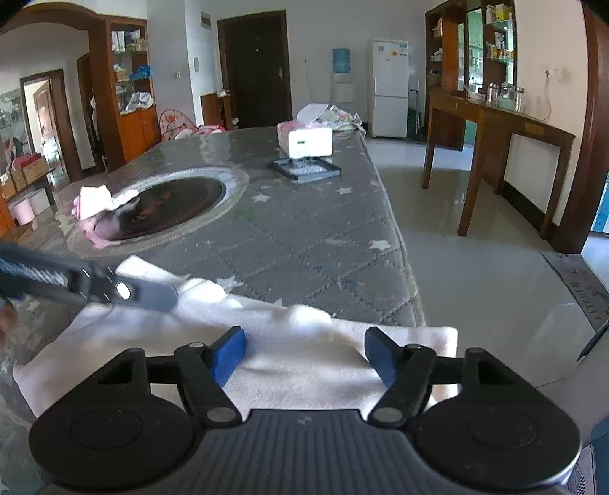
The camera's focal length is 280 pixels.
From the camera's viewpoint, is the wooden side table seen at <495, 126> closer in than the grey star-print table seen at <324, 243>? Write 1 for yes and 0 for no.
0
From the camera's viewpoint, is the white tissue box seen at <308, 140> closer in than the white cloth seen at <304, 354>? Write 1 for yes and 0 for no.
0
From the camera's viewpoint, is the spot at pixel <235, 299> closer in than the spot at pixel <507, 449>? Write 1 for yes and 0 for no.
0
From the camera's viewpoint, is the spot at pixel <521, 154> closer in than the spot at pixel <397, 353>? Write 1 for yes and 0 for no.
0
